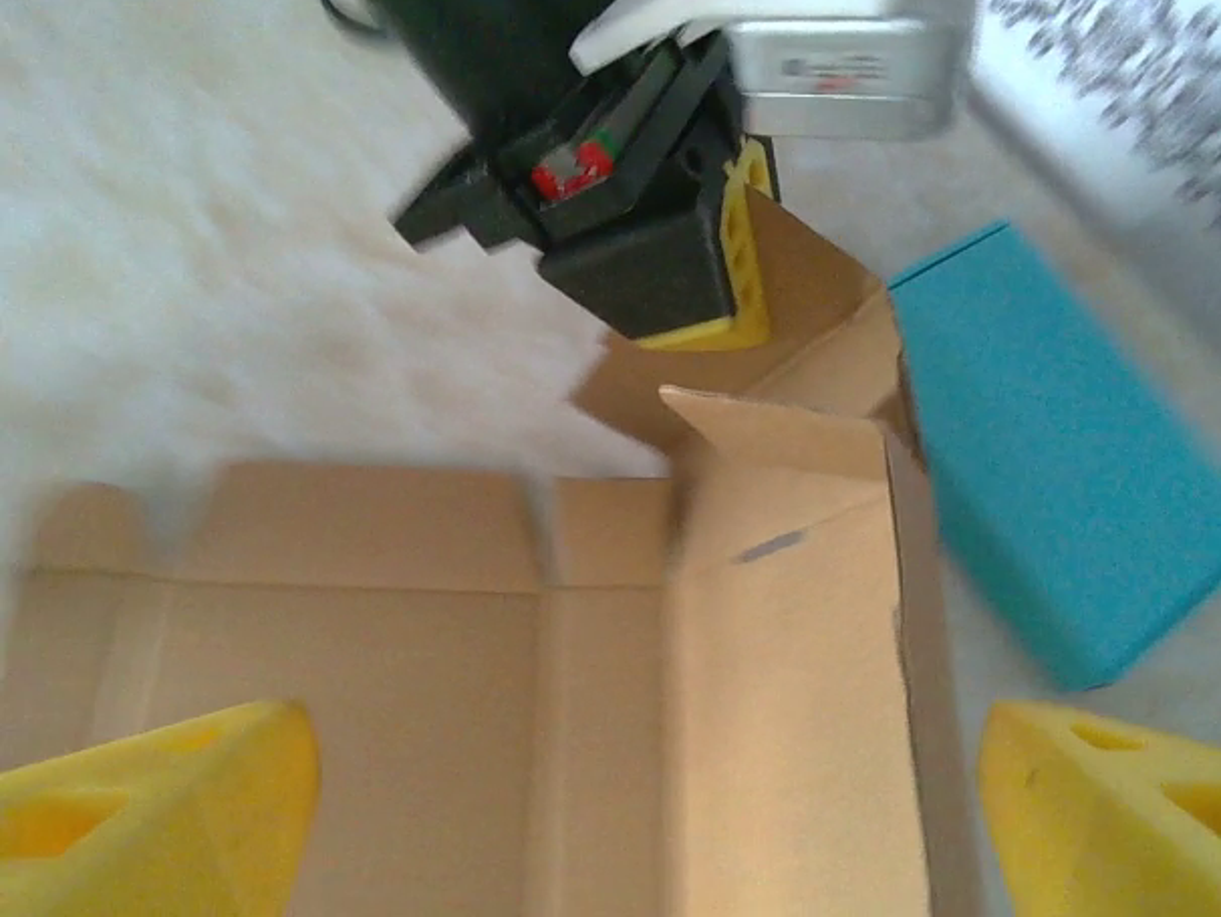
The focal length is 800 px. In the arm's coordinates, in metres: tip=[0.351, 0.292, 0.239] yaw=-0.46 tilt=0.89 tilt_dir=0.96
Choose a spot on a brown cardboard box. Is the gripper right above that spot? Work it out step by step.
Brown cardboard box: at (677, 706)
Where the gripper would land: (535, 781)
Gap right in the picture ≈ 0.055 m
Gap up in the picture ≈ 0.027 m
Picture right, in the arm's axes = (cos(yaw), sin(yaw)) = (cos(-0.46), sin(-0.46)) = (0.896, -0.444)
Picture up, in the arm's axes = (-sin(yaw), cos(yaw)) = (0.444, 0.896)
Move = gap right × picture right + gap up × picture up = 0.055 × (0.896, -0.444) + 0.027 × (0.444, 0.896) = (0.061, 0.000) m
New position = tip + move = (0.351, 0.292) + (0.061, 0.000) = (0.412, 0.292) m
Length of the move = √(0.061² + 0.000²) = 0.061 m
Lined up (within 0.02 m)? 0.061 ≥ 0.02, so no
